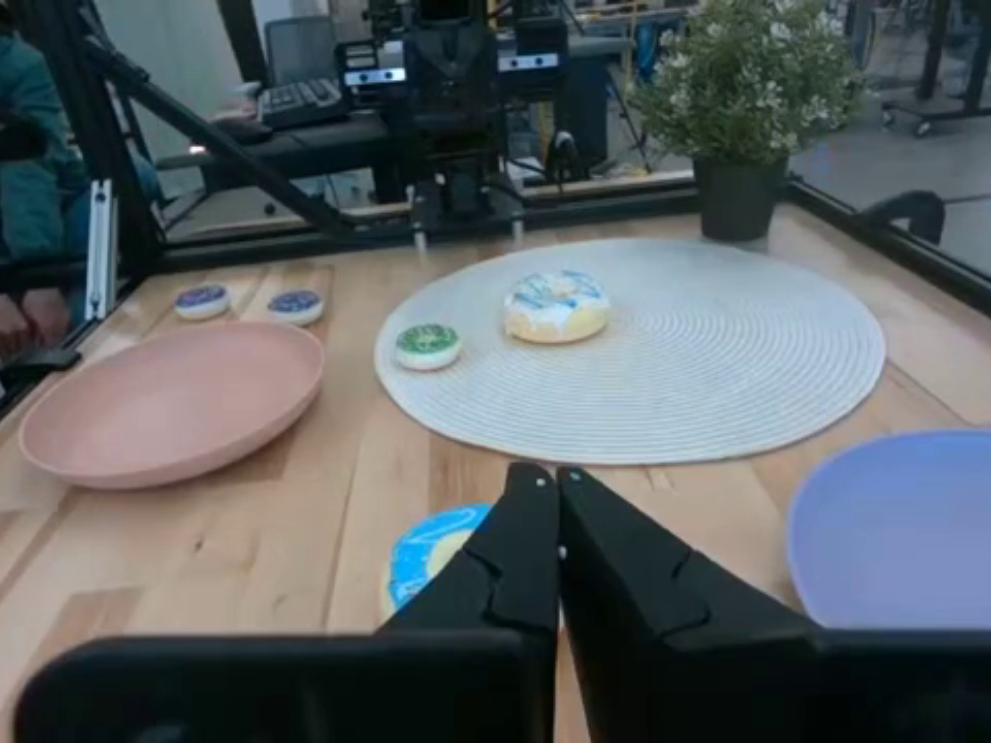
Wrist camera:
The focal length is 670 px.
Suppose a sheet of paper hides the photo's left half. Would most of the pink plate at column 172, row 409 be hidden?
yes
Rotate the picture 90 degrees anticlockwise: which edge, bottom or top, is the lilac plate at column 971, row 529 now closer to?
top
